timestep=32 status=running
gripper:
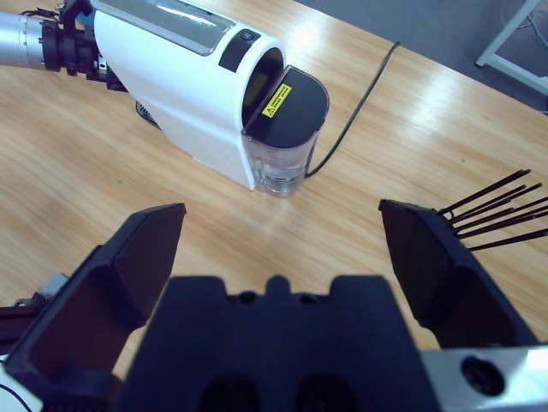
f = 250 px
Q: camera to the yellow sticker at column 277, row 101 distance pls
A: About 282 mm
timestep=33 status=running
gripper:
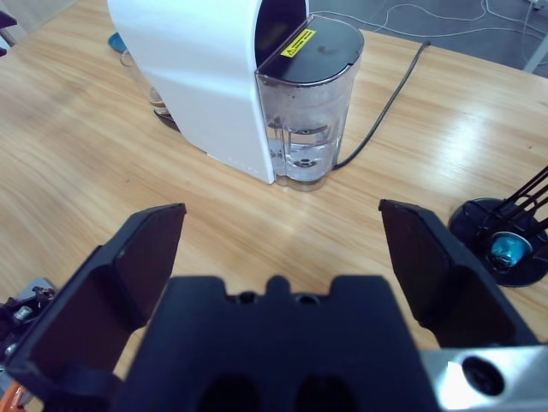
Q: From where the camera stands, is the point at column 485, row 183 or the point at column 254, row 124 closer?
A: The point at column 254, row 124
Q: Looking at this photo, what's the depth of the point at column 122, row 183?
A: About 395 mm
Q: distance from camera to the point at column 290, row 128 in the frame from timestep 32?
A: About 274 mm
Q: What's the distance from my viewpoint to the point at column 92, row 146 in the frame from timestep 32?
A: About 455 mm
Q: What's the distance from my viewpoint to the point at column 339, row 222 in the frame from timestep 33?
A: About 330 mm
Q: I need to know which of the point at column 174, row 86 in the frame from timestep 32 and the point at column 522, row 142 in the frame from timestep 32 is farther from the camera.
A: The point at column 522, row 142 in the frame from timestep 32
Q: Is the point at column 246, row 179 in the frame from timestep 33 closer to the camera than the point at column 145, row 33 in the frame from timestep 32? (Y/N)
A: N
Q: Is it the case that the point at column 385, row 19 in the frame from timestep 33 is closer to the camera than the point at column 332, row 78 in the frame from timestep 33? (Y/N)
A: N
